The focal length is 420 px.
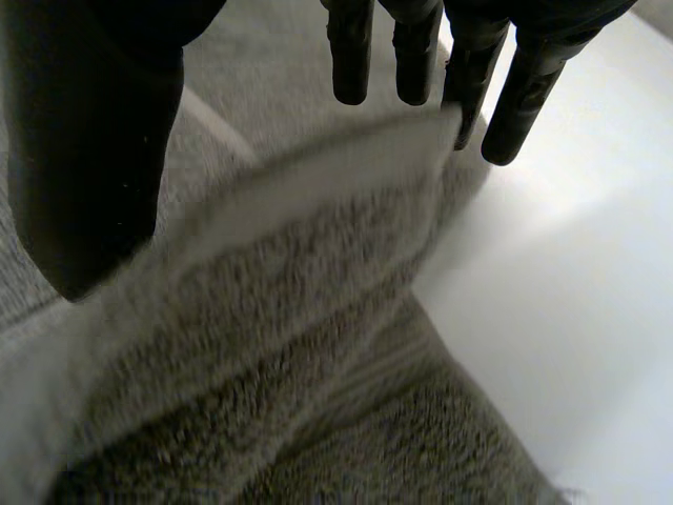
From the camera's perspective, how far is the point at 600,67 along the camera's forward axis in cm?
37.4

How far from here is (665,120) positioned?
0.35 meters

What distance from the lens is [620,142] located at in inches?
12.14

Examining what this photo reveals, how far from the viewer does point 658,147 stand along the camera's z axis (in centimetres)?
31.8

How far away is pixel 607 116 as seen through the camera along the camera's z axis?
0.33m

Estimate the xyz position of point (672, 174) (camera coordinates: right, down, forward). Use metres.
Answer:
(0.249, -0.055, 0.301)

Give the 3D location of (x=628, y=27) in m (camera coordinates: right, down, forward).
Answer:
(0.325, -0.243, 0.451)

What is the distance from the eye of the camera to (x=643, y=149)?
1.018 feet

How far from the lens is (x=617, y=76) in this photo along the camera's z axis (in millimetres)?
372

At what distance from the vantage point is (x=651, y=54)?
425mm

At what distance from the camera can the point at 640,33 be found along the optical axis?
0.45 m
